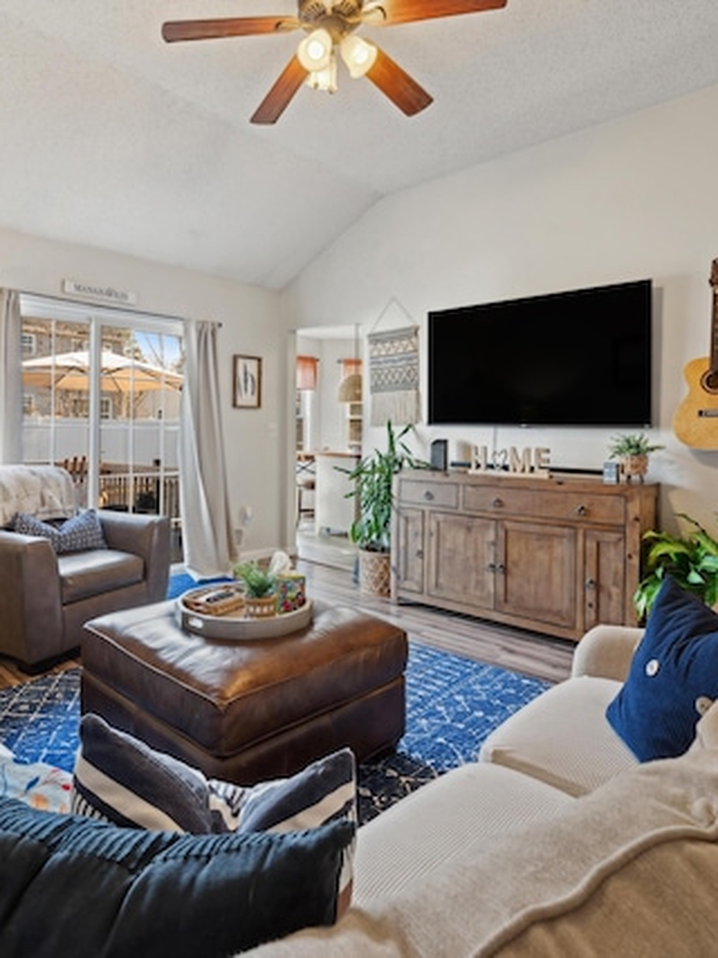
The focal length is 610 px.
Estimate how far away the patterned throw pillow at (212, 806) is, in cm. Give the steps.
Edges: (73, 769), (356, 806)
Actual size ≈ 36.0 cm
Size in the image = √((356 - 73)² + (806 - 769)²) = 285 px
Depth = focal length × actual size / size in the image = 610 × 36.0 / 285 = 77.1 cm
